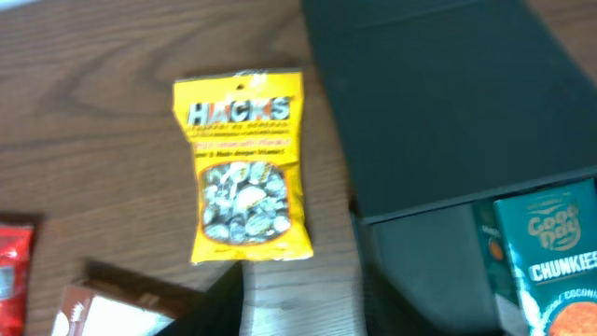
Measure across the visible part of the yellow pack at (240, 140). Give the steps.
Physical size: about 16.2 cm
Endpoints: (236, 73), (248, 259)
Size in pixels = sqrt((248 - 236)^2 + (259 - 73)^2) = 186 px
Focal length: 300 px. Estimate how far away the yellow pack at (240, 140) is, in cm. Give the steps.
Distance from the camera = focal length * physical size / size in pixels = 300 * 16.2 / 186 = 26.1 cm
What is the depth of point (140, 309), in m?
0.26
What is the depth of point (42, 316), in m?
0.29
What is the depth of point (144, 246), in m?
0.29
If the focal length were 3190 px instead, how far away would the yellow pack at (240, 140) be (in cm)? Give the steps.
Distance from the camera = focal length * physical size / size in pixels = 3190 * 16.2 / 186 = 277.8 cm
